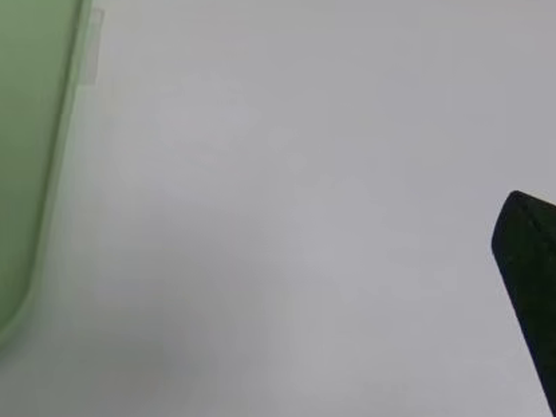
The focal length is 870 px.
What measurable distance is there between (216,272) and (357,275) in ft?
0.15

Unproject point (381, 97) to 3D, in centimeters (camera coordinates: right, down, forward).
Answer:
(3.4, -3.9, 32.5)

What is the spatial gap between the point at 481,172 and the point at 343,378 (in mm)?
87

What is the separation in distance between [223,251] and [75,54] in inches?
3.59

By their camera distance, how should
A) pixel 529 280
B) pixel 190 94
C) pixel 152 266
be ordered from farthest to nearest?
1. pixel 190 94
2. pixel 152 266
3. pixel 529 280

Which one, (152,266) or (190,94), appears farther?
(190,94)

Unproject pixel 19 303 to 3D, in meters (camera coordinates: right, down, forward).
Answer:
(-0.087, 0.032, 0.284)

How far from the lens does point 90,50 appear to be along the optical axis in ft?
1.04

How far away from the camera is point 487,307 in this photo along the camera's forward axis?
0.30m

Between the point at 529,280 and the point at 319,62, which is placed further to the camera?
the point at 319,62

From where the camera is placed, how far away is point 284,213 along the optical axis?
0.31m

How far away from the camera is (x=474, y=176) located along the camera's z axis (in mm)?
320

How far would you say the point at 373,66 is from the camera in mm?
329

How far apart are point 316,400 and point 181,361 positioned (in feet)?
0.15

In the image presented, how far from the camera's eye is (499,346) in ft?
0.99

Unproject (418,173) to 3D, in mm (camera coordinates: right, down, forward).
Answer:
(46, -12, 318)

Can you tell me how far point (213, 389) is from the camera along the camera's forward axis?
0.28m

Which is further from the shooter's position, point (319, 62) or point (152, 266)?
point (319, 62)

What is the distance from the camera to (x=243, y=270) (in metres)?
0.30

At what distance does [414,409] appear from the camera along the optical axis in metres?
0.29

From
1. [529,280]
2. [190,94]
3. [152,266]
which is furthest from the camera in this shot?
[190,94]

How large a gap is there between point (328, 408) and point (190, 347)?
0.158 feet

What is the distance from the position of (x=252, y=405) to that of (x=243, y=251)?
52 mm
